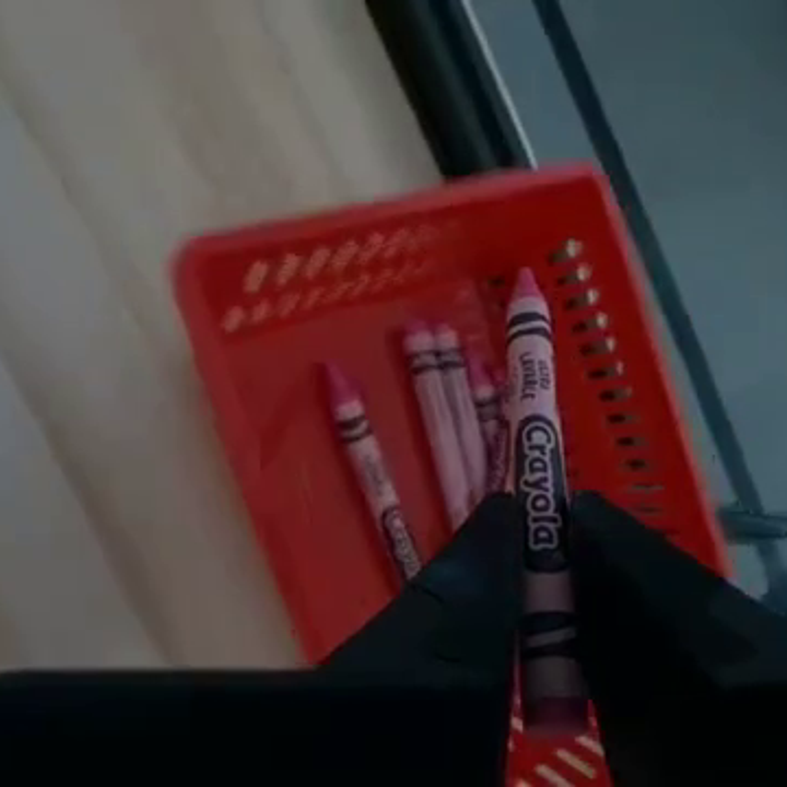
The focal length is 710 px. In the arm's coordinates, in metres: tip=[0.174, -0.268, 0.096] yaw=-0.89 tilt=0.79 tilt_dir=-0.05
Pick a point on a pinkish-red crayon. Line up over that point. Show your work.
Pinkish-red crayon: at (530, 427)
Going straight down, the gripper lands at: (301, 525)
Gap right in the picture ≈ -0.004 m
Gap up in the picture ≈ 0.013 m
Picture right, in the arm's axes = (cos(yaw), sin(yaw)) = (cos(-0.89), sin(-0.89)) = (0.629, -0.777)
Picture up, in the arm's axes = (-sin(yaw), cos(yaw)) = (0.777, 0.629)
Move = gap right * picture right + gap up * picture up = -0.004 * (0.629, -0.777) + 0.013 * (0.777, 0.629) = (0.008, 0.011) m
New position = tip + move = (0.174, -0.268) + (0.008, 0.011) = (0.182, -0.257) m
Distance to move = sqrt(0.008^2 + 0.011^2) = 0.014 m
Lined up already (within 0.02 m)? 0.014 < 0.02, so yes
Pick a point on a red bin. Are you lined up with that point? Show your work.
Red bin: at (256, 374)
Going straight down, the gripper lands at: (301, 525)
Gap right in the picture ≈ -0.016 m
Gap up in the picture ≈ 0.040 m
Picture right, in the arm's axes = (cos(yaw), sin(yaw)) = (cos(-0.89), sin(-0.89)) = (0.629, -0.777)
Picture up, in the arm's axes = (-sin(yaw), cos(yaw)) = (0.777, 0.629)
Move = gap right * picture right + gap up * picture up = -0.016 * (0.629, -0.777) + 0.040 * (0.777, 0.629) = (0.021, 0.038) m
New position = tip + move = (0.174, -0.268) + (0.021, 0.038) = (0.195, -0.230) m
Distance to move = sqrt(0.021^2 + 0.038^2) = 0.043 m
Lined up (within 0.02 m)? 0.043 >= 0.02, so no
